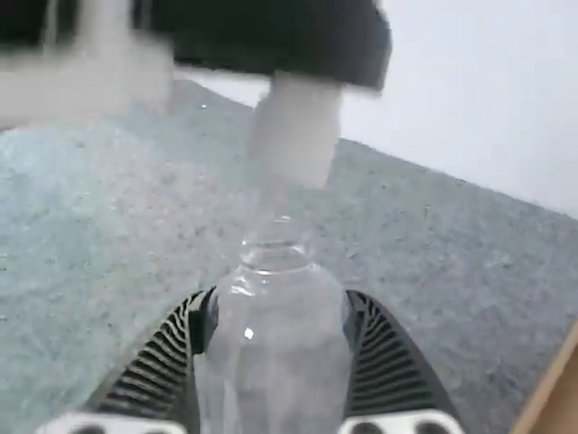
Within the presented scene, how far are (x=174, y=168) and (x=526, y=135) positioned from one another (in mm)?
457

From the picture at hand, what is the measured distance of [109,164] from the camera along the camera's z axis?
21.65 inches

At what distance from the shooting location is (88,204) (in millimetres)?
471

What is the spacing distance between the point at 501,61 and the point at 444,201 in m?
0.180

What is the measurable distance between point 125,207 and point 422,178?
1.275 ft

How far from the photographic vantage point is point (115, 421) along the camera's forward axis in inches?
2.81

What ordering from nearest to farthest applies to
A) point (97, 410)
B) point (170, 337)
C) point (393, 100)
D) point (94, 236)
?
point (97, 410) → point (170, 337) → point (94, 236) → point (393, 100)

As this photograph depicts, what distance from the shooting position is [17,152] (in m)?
0.563

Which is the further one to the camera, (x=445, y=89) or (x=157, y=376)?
(x=445, y=89)

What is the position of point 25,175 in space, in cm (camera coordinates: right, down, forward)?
(-34.1, -5.3, 51.4)

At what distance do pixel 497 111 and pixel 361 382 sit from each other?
1.736 ft

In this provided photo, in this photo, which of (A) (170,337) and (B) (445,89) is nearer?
(A) (170,337)

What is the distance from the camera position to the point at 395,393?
0.275ft

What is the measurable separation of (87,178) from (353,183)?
34.3cm

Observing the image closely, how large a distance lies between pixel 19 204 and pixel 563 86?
63.9 cm

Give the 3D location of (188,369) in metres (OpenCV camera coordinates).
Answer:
(-0.024, 0.033, 0.090)

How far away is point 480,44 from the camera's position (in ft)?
1.651

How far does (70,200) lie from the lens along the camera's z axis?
47.6 centimetres

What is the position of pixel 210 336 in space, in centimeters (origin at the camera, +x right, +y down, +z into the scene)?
(-2.4, 3.3, 11.4)

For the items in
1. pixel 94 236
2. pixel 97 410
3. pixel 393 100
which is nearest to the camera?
pixel 97 410

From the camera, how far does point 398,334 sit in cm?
10.2

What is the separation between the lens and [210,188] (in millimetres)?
514

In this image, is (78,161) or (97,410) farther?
(78,161)
